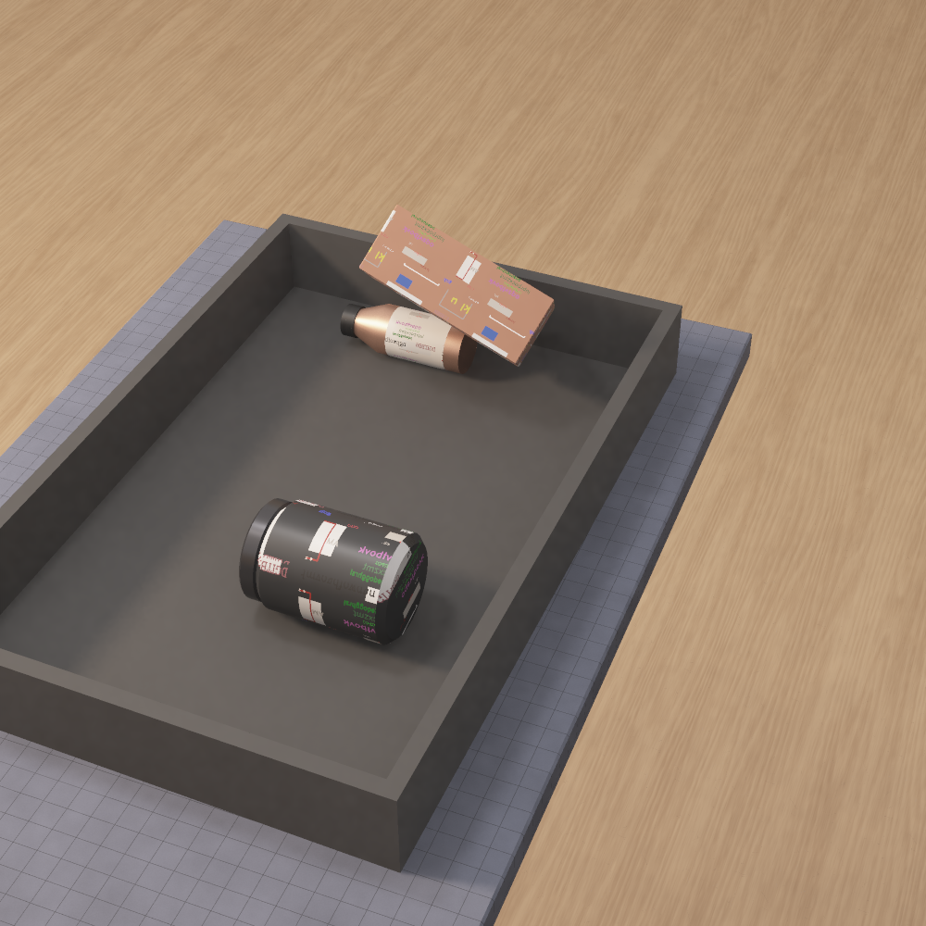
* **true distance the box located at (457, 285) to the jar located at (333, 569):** 0.30 m
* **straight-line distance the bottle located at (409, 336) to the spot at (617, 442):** 0.24 m
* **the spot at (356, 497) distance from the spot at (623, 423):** 0.23 m
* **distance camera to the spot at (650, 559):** 1.37 m
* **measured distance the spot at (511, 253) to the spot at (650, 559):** 2.06 m
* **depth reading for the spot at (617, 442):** 1.40 m
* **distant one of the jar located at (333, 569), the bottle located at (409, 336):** The bottle
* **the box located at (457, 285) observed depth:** 1.42 m
